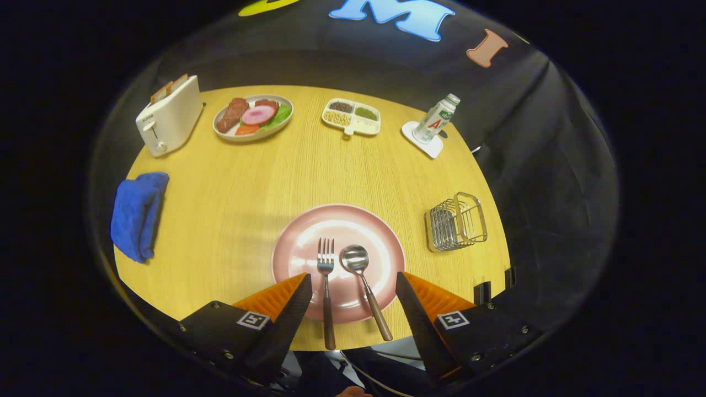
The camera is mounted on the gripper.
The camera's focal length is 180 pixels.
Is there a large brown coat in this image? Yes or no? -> No.
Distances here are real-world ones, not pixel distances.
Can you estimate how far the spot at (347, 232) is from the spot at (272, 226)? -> 121 millimeters.
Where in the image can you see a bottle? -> (437, 118)
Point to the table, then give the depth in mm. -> (231, 193), 262 millimeters
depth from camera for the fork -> 245 millimeters.
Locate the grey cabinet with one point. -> I don't see a grey cabinet.
